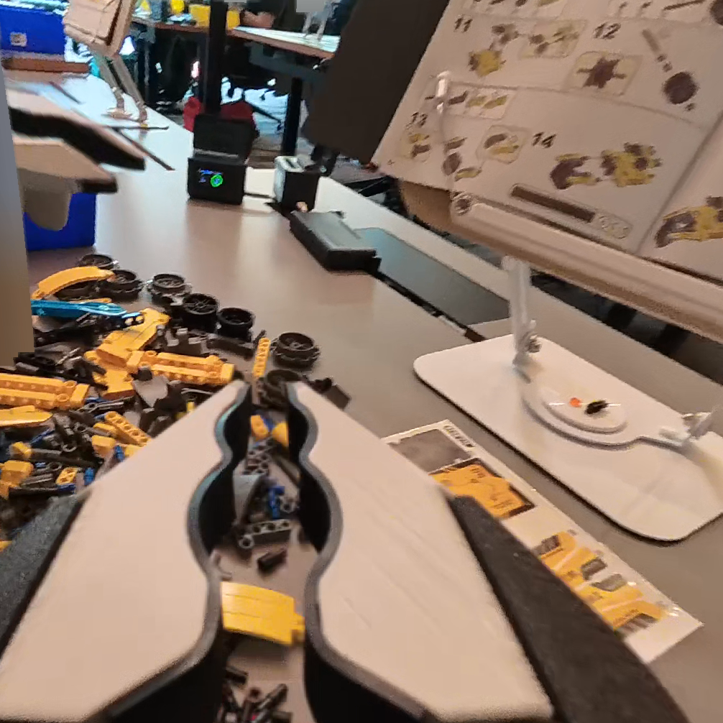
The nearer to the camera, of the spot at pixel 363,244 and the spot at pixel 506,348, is the spot at pixel 506,348.
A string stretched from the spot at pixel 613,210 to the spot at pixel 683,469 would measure 20 cm.
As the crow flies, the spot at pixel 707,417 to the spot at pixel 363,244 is 37 cm.
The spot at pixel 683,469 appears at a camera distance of 43 cm.
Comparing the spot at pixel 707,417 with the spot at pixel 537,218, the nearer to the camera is the spot at pixel 537,218.
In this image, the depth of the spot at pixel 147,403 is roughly 36 cm.
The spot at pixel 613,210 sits 34 cm from the camera.
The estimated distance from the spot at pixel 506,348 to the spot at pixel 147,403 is 33 cm.
